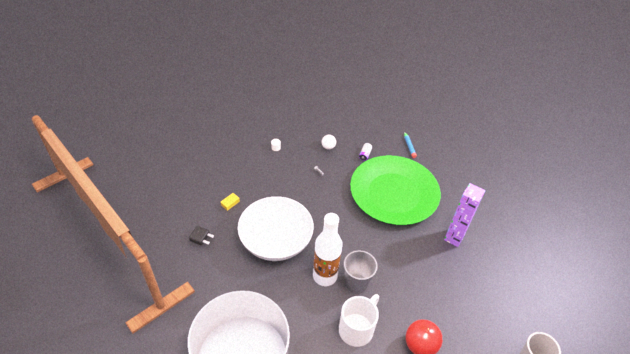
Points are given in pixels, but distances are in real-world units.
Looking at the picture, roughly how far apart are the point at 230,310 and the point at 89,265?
38.4 centimetres

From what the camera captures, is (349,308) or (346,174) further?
(346,174)

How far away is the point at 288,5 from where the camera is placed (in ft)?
6.747

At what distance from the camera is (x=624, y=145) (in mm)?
1595

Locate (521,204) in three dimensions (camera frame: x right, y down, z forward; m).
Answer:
(0.577, 0.076, 1.417)

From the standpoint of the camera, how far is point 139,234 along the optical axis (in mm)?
1293

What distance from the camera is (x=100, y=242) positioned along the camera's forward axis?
4.174 feet

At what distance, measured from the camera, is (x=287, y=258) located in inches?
47.83

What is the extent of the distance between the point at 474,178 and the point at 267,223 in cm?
61.8

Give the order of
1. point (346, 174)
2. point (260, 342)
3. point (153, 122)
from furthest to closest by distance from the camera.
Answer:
point (153, 122), point (346, 174), point (260, 342)

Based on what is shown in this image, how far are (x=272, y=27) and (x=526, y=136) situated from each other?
1008 millimetres

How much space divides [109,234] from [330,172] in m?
0.626

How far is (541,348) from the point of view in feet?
3.527

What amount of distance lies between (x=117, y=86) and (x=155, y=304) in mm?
848

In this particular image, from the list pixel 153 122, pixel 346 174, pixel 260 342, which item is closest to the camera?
pixel 260 342

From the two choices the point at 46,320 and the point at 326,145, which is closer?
the point at 46,320

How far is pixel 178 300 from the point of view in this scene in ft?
3.828

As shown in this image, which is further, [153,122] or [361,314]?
[153,122]

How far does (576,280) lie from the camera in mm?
1261

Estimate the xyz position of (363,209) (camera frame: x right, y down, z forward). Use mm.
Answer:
(128, 87, 1349)

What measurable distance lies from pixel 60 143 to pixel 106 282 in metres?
0.344

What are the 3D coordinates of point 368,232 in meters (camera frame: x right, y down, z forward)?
(0.141, 0.147, 1.329)

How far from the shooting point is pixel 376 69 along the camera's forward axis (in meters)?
1.799
